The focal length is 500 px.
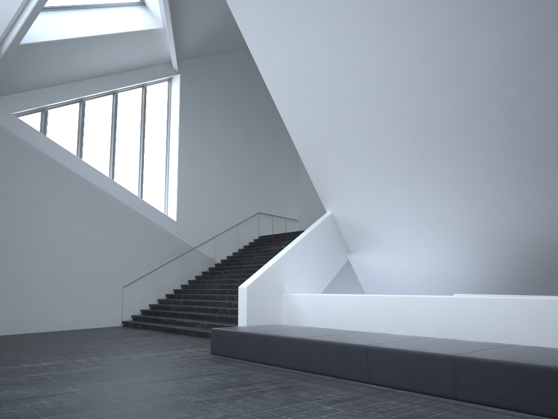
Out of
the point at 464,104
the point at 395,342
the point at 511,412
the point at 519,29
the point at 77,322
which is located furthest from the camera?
the point at 77,322

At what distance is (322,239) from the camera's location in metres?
16.0

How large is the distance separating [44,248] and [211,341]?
8.32 meters

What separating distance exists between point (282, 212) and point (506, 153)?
15636mm

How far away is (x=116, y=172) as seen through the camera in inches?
694

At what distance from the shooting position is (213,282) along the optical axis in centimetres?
1781

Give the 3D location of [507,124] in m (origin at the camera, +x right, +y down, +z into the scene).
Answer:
(4.28, -1.59, 9.45)

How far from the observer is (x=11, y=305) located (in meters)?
13.6

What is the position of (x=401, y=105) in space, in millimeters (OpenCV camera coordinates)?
(2641, -2238, 10868)

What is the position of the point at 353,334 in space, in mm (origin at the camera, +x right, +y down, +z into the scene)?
(1079, 1821, 7313)

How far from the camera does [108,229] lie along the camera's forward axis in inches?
645

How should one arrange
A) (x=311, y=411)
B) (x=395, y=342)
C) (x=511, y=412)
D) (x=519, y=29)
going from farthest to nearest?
(x=519, y=29) → (x=395, y=342) → (x=311, y=411) → (x=511, y=412)

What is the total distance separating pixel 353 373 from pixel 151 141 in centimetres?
1492

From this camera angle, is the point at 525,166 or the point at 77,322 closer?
the point at 525,166

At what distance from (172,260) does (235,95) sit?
8.35m

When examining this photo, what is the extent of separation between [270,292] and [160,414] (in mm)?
7532

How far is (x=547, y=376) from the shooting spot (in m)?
4.41

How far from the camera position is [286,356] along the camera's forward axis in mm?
7045

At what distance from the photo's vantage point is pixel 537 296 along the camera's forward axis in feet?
29.7

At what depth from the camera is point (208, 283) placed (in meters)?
18.1

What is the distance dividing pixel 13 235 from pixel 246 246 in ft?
33.2

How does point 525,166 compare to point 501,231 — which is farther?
point 501,231

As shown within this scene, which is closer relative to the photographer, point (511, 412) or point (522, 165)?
point (511, 412)
